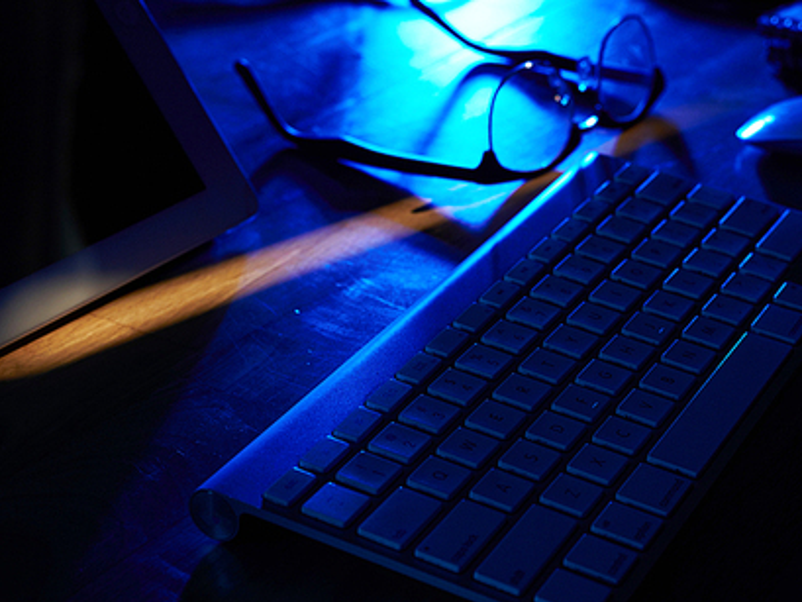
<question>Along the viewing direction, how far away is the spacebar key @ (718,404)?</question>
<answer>50.8 centimeters</answer>
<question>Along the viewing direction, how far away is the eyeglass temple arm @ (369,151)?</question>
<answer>67.1 centimeters</answer>
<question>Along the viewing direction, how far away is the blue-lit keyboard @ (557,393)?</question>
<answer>51.1 centimeters</answer>
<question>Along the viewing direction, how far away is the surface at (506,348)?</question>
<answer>52.7 centimeters</answer>
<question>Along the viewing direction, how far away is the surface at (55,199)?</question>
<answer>57.7 centimeters</answer>
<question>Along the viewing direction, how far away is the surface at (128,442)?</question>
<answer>52.8 centimeters</answer>
